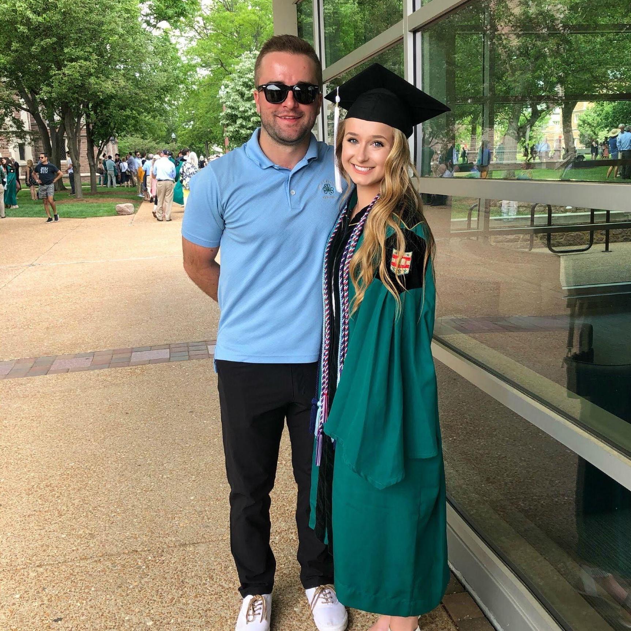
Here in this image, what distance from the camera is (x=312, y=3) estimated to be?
4.89 metres

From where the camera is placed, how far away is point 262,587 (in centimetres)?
273

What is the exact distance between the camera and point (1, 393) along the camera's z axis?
211 inches

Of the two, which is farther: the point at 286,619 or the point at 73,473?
the point at 73,473

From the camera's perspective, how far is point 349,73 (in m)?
4.07

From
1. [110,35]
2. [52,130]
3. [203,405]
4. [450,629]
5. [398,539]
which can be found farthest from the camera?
[52,130]

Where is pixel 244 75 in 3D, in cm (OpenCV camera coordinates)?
(-387, -1316, 3781)

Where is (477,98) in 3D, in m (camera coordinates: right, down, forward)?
(0.64, -0.86, 2.73)

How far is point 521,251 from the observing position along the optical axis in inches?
103

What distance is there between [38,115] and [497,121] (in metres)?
31.8

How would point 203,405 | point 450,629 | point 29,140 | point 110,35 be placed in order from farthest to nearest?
point 29,140 → point 110,35 → point 203,405 → point 450,629

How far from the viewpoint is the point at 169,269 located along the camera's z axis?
11078 mm

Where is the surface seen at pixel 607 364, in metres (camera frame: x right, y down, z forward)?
(0.96, 0.16, 2.26)

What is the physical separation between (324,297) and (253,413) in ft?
1.77

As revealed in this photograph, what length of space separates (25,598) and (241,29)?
129 ft

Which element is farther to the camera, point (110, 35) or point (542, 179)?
point (110, 35)

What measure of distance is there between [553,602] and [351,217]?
1526 millimetres

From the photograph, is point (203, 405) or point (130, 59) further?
point (130, 59)

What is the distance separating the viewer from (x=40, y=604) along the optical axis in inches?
113

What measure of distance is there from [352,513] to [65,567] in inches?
63.5

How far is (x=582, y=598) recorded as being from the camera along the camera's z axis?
2.35 metres

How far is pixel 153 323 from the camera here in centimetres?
754

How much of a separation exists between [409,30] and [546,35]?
37.4 inches
